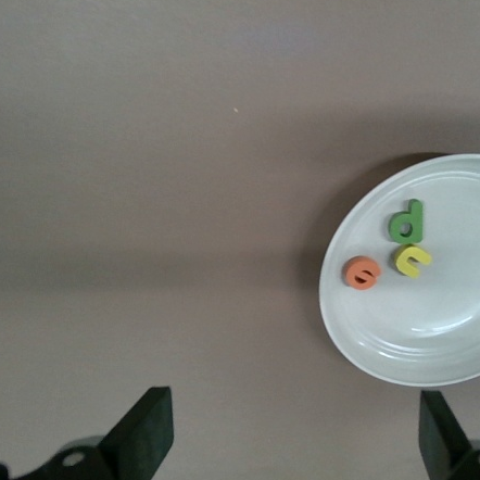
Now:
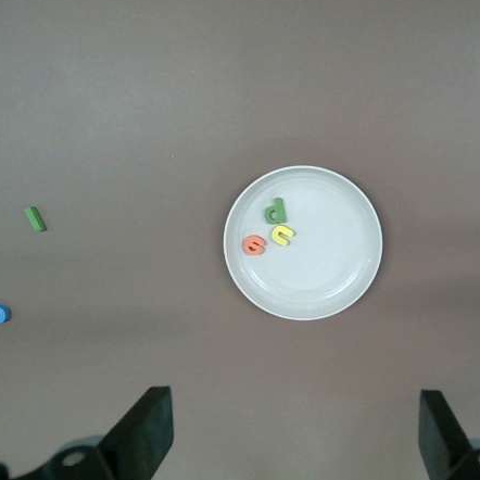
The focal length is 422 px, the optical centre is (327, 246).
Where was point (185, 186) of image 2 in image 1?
[252, 167]
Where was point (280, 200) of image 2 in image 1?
[419, 205]
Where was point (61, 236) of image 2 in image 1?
[11, 240]
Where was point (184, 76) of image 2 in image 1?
out of view
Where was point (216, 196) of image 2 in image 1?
[307, 188]
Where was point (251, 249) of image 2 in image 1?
[358, 280]
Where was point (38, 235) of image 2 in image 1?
out of view
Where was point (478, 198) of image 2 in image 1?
out of view
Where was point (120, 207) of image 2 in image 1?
[126, 197]
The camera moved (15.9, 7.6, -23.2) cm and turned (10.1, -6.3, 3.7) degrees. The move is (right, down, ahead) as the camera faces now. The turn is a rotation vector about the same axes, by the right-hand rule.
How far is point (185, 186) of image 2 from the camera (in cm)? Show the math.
In image 1: (252, 167)
Lens distortion: small
With the camera's turn undone = (252, 167) rotated by (-10.1, 6.3, -3.7) degrees = (298, 246)
Disparity in x = 298 - 185 = 113 px
Pixels from centre = 298 - 327 = -29 px
Depth = (focal length * move right - pixels from centre * move ahead) / disparity = (422 * 15.9 - (-29) * (-23.2)) / 113 = (6709.8 - 672.8) / 113 = 6037 / 113 = 53.4 cm
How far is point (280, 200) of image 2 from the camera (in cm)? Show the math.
In image 1: (419, 205)
Lens distortion: small
With the camera's turn undone = (419, 205) rotated by (-10.1, 6.3, -3.7) degrees = (468, 272)
Disparity in x = 468 - 280 = 188 px
Pixels from centre = 468 - 327 = 141 px
Depth = (focal length * move right - pixels from centre * move ahead) / disparity = (422 * 15.9 - 141 * (-23.2)) / 188 = (6709.8 - (-3271.2)) / 188 = 9981 / 188 = 53.1 cm
